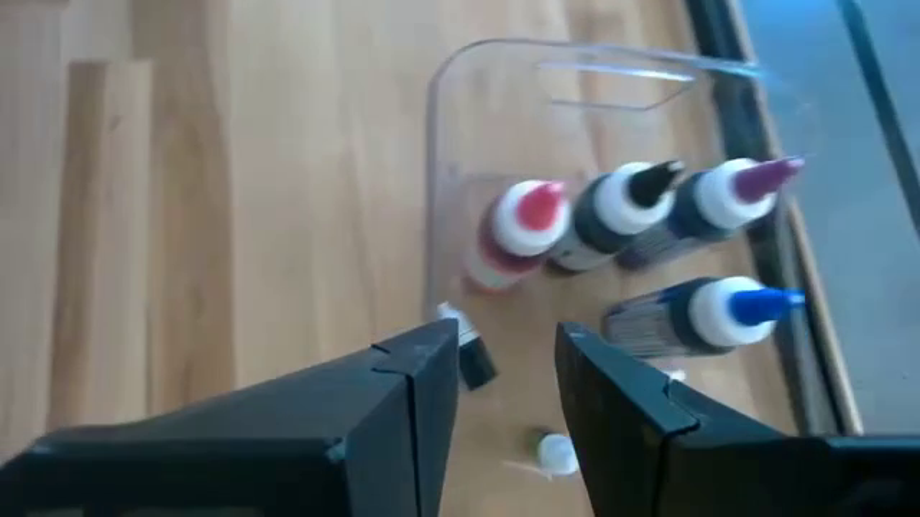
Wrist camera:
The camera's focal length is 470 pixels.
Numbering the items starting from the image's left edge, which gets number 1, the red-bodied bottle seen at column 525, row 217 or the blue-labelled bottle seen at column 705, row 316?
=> the red-bodied bottle
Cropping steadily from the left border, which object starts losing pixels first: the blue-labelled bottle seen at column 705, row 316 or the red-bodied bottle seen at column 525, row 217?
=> the red-bodied bottle
